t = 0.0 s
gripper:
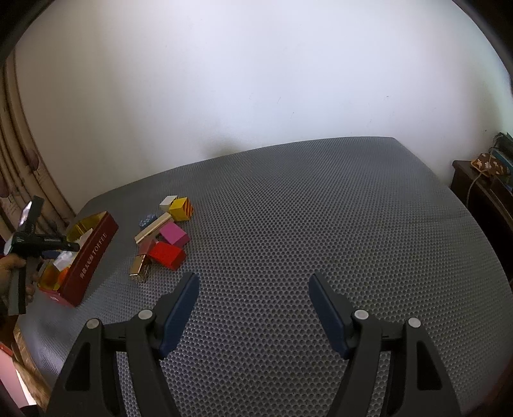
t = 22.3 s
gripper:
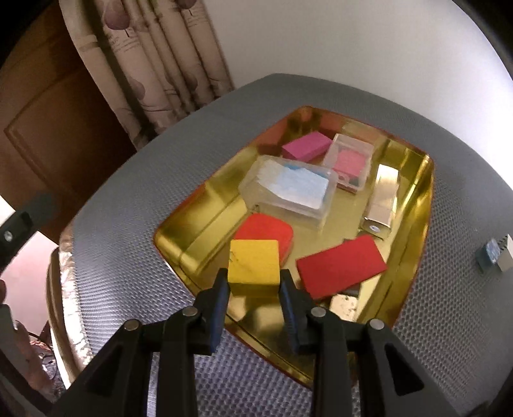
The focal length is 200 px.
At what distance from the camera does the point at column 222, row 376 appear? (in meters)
0.144
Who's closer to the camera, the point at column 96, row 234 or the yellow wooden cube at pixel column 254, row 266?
yellow wooden cube at pixel column 254, row 266
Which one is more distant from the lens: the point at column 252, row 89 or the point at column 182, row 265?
point at column 252, row 89
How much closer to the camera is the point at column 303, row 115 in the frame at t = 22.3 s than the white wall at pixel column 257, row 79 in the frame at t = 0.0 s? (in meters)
0.180
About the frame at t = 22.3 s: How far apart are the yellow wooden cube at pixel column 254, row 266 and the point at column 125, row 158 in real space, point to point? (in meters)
0.632
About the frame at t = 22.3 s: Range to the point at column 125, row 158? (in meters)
0.522
